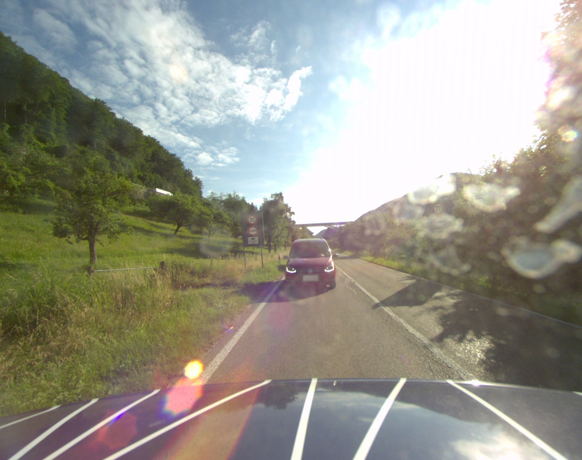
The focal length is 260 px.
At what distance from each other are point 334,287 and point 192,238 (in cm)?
3196

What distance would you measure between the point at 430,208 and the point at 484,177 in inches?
216

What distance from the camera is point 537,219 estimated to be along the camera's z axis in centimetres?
565

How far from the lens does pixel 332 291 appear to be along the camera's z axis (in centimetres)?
891

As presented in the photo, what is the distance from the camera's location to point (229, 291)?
10.4m

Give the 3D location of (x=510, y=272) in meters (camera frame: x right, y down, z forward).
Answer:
(7.24, 1.38, 7.92)

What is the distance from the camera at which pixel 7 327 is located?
4246 mm

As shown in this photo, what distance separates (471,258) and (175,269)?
1286 centimetres

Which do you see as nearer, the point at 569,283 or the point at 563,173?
the point at 563,173

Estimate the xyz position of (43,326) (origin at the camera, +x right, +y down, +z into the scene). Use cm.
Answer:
(-416, 165, 477)

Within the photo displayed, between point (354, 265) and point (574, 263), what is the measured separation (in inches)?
520

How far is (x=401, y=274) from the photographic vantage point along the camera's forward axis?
12959 mm

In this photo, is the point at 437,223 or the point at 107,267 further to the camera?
the point at 107,267

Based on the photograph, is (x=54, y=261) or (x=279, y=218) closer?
(x=54, y=261)

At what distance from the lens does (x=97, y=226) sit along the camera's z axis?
14240 mm

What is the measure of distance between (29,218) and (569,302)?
117 ft

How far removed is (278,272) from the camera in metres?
15.0

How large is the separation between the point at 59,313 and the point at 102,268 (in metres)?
11.8

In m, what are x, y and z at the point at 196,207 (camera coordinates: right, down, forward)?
(-12.88, -2.94, 38.17)

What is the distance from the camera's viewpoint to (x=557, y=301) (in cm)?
600

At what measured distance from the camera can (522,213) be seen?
6.10m

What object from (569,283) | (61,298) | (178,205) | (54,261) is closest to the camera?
(61,298)

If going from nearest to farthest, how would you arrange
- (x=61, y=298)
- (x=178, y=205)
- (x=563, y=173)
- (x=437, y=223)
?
(x=61, y=298)
(x=563, y=173)
(x=437, y=223)
(x=178, y=205)
